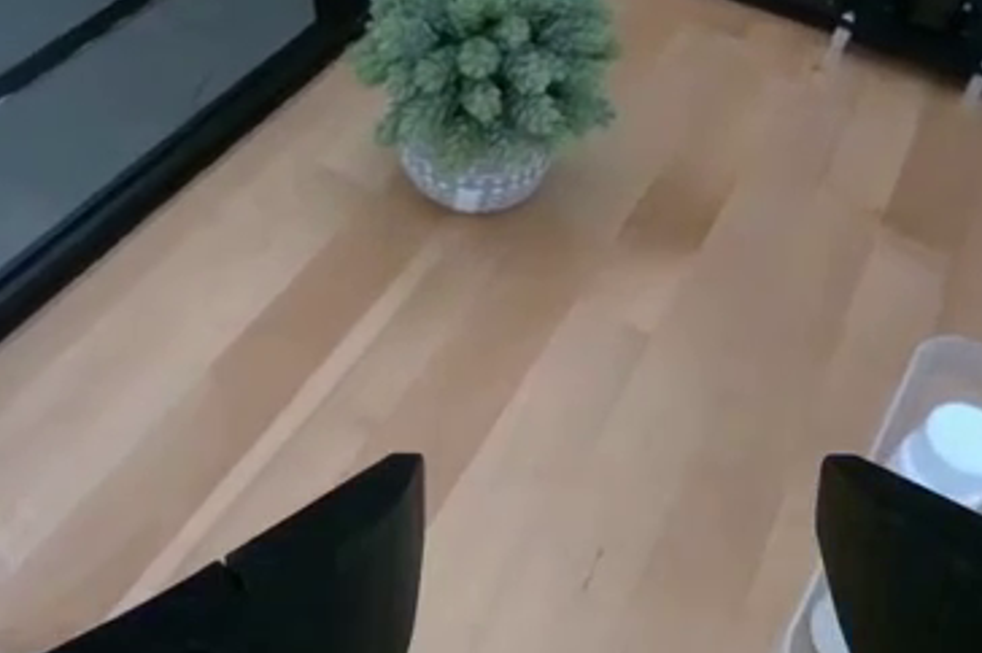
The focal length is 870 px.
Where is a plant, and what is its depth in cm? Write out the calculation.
Location: (486, 47)
Endpoints: (362, 80), (607, 15)
Size in pixels = sqrt((607 - 362)**2 + (80 - 15)**2) = 253 px
Actual size ~ 14.1 cm
Depth = focal length * actual size / size in pixels = 870 * 14.1 / 253 = 48.5 cm
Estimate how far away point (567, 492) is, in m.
0.43
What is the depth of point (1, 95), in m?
2.02
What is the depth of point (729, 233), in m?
0.56
